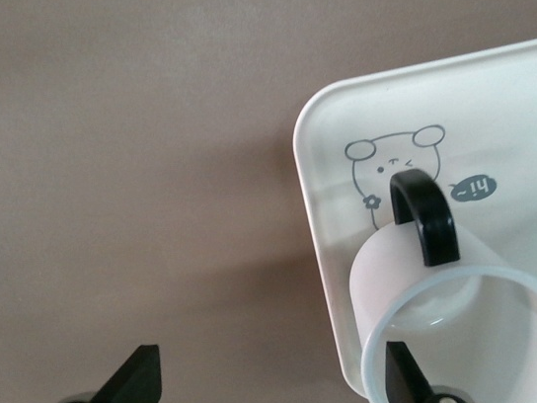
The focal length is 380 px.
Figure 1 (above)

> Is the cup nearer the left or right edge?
right
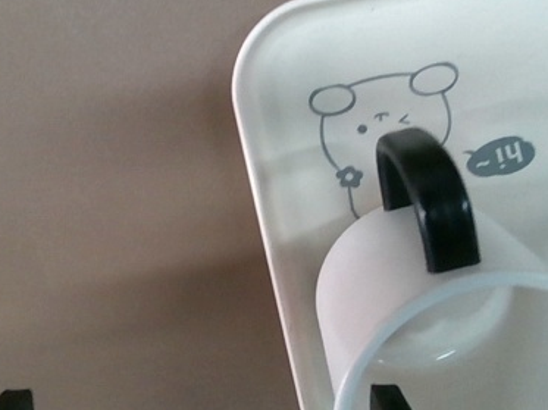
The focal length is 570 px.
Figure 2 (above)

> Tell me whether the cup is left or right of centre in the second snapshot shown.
right
